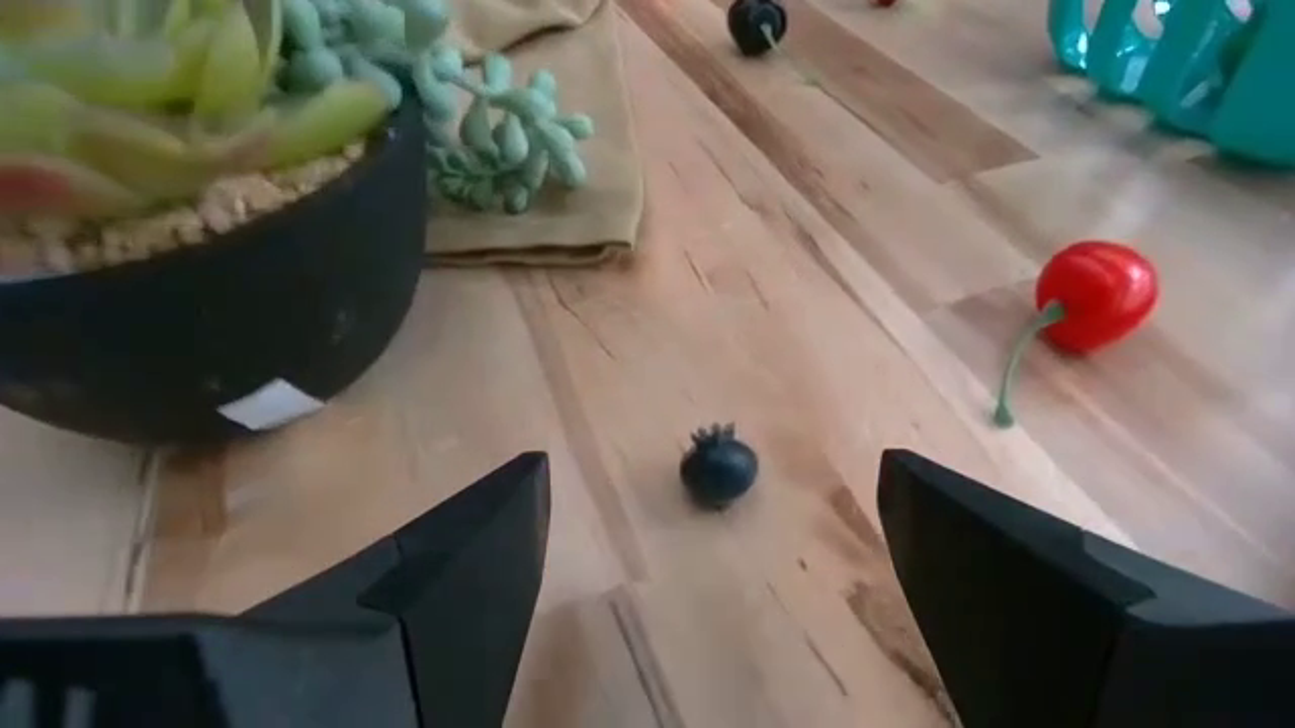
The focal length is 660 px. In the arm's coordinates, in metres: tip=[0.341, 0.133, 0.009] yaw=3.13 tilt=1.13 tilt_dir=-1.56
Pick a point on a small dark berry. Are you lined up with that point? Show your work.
Small dark berry: pixel (719, 466)
Where the gripper would land if lowered vertically: (720, 543)
Gap right in the picture ≈ 0.000 m
Gap up in the picture ≈ 0.012 m
Picture right, in the arm's axes = (cos(yaw), sin(yaw)) = (cos(3.13), sin(3.13)) = (-1.000, 0.012)
Picture up, in the arm's axes = (-sin(yaw), cos(yaw)) = (-0.012, -1.000)
Move = gap right × picture right + gap up × picture up = 0.000 × (-1.000, 0.012) + 0.012 × (-0.012, -1.000) = (0.000, -0.012) m
New position = tip + move = (0.341, 0.133) + (0.000, -0.012) = (0.341, 0.121) m
Distance to move = √(0.000² + (-0.012)²) = 0.012 m
Lined up (within 0.02 m)? 0.012 < 0.02, so yes
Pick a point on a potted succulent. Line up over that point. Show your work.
Potted succulent: pixel (205, 304)
Where the gripper would land if lowered vertically: (720, 543)
Gap right in the picture ≈ -0.080 m
Gap up in the picture ≈ 0.015 m
Picture right, in the arm's axes = (cos(yaw), sin(yaw)) = (cos(3.13), sin(3.13)) = (-1.000, 0.012)
Picture up, in the arm's axes = (-sin(yaw), cos(yaw)) = (-0.012, -1.000)
Move = gap right × picture right + gap up × picture up = -0.080 × (-1.000, 0.012) + 0.015 × (-0.012, -1.000) = (0.080, -0.016) m
New position = tip + move = (0.341, 0.133) + (0.080, -0.016) = (0.421, 0.117) m
Distance to move = √(0.080² + (-0.016)²) = 0.082 m
Lined up already (within 0.02 m)? 0.082 ≥ 0.02, so no
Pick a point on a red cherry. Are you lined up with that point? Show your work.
Red cherry: pixel (1093, 294)
Where the gripper would land if lowered vertically: (720, 543)
Gap right in the picture ≈ 0.087 m
Gap up in the picture ≈ 0.052 m
Picture right, in the arm's axes = (cos(yaw), sin(yaw)) = (cos(3.13), sin(3.13)) = (-1.000, 0.012)
Picture up, in the arm's axes = (-sin(yaw), cos(yaw)) = (-0.012, -1.000)
Move = gap right × picture right + gap up × picture up = 0.087 × (-1.000, 0.012) + 0.052 × (-0.012, -1.000) = (-0.088, -0.051) m
New position = tip + move = (0.341, 0.133) + (-0.088, -0.051) = (0.253, 0.082) m
Distance to move = √((-0.088)² + (-0.051)²) = 0.102 m
Lined up (within 0.02 m)? 0.102 ≥ 0.02, so no
